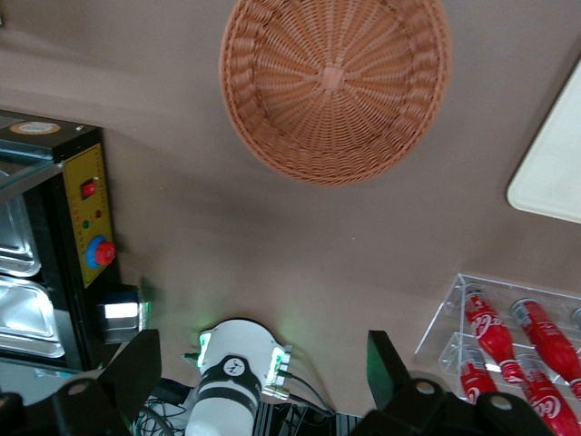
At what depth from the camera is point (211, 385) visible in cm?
61.7

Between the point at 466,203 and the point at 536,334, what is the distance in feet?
0.850

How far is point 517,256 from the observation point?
24.13 inches

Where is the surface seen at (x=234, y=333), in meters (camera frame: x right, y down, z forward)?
(-0.117, 0.223, 0.706)

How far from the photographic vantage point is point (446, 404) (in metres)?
0.099

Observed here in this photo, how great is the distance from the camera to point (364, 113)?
51.4 cm

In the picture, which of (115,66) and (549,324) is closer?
(115,66)

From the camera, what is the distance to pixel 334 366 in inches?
31.19

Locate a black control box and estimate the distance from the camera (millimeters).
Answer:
[77, 246], 549 millimeters

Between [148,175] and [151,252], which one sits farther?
[151,252]

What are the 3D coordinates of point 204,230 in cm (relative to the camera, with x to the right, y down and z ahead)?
(-16.3, 1.4, 64.9)

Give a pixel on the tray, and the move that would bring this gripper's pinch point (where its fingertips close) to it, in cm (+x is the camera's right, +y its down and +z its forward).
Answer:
(555, 163), offset (40.8, -14.1, 36.5)

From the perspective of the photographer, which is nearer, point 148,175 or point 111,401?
point 111,401

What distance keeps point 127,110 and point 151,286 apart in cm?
35.7

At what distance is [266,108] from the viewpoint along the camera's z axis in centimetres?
51.7

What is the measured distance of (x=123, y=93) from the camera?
0.541m

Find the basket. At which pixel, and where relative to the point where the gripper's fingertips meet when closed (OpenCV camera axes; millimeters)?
(336,86), offset (74, -245, 335)

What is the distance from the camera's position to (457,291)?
0.656m

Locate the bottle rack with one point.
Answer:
(517, 341)

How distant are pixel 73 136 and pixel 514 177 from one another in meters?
0.667

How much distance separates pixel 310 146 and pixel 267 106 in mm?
87
